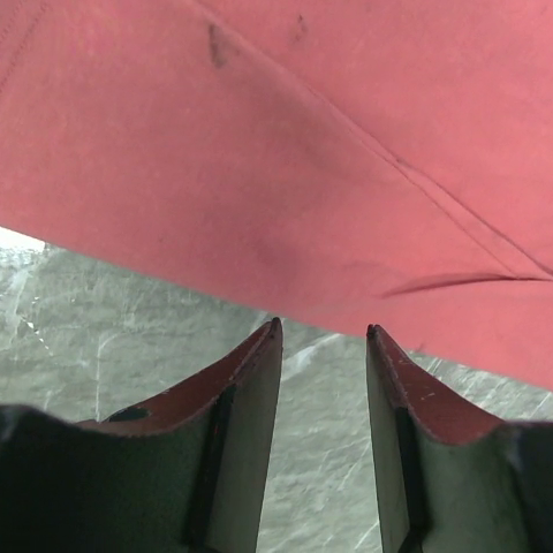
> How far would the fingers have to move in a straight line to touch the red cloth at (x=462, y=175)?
I'd put it at 17.0 cm.
